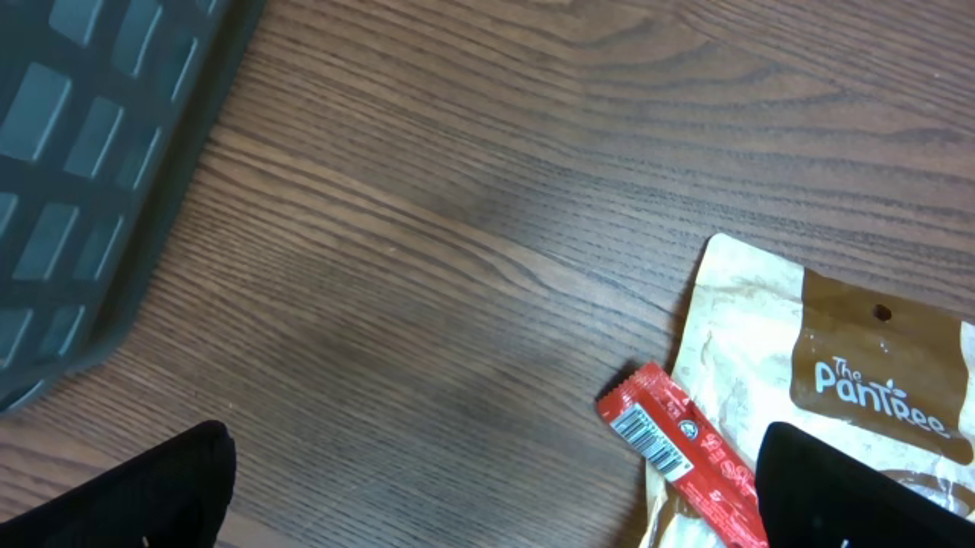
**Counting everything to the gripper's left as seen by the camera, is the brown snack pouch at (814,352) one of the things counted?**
No.

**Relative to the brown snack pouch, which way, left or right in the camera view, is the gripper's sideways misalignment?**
Left.

